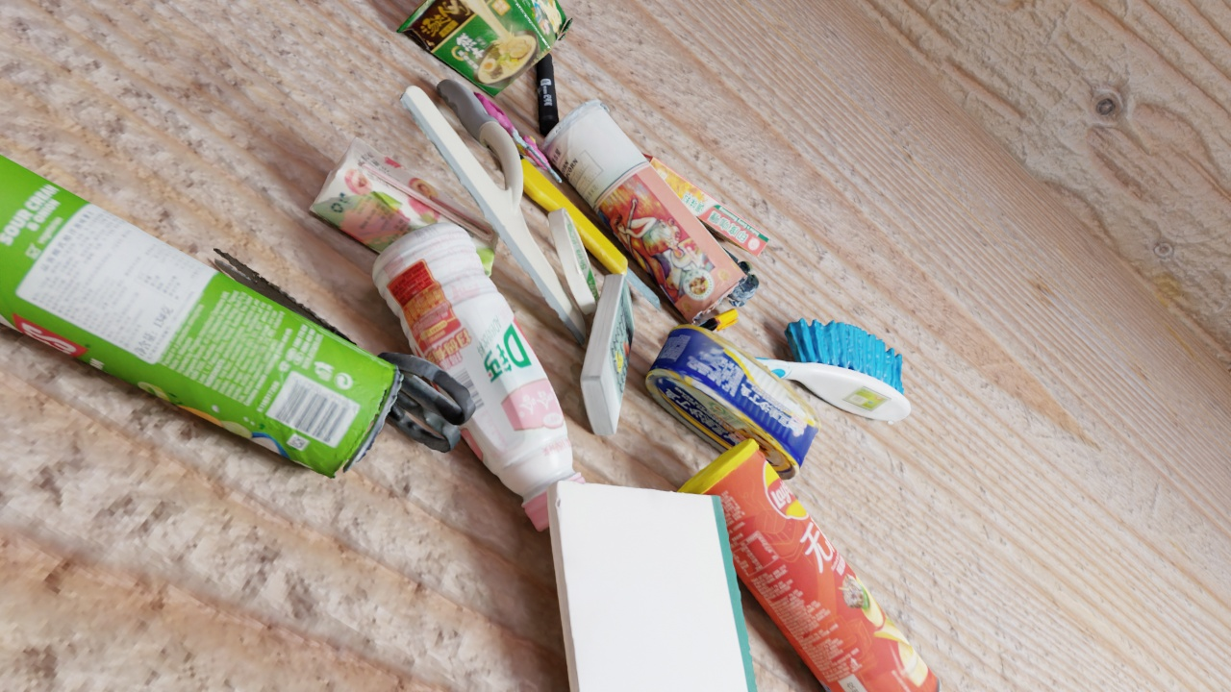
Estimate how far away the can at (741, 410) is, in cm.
69.6
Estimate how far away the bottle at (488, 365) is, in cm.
55.1
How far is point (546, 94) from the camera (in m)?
0.873
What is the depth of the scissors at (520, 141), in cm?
74.4
